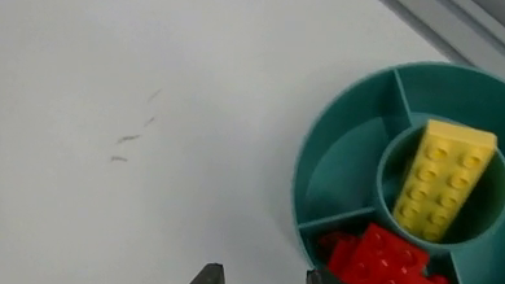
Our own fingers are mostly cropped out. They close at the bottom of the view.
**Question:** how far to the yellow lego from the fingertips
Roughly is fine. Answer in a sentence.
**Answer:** The gap is 0.13m.

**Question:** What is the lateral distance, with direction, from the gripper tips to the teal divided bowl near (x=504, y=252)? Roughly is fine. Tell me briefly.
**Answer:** About 0.15m to the right, I think.

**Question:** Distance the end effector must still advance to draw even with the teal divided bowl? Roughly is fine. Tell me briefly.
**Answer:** 0.10m.

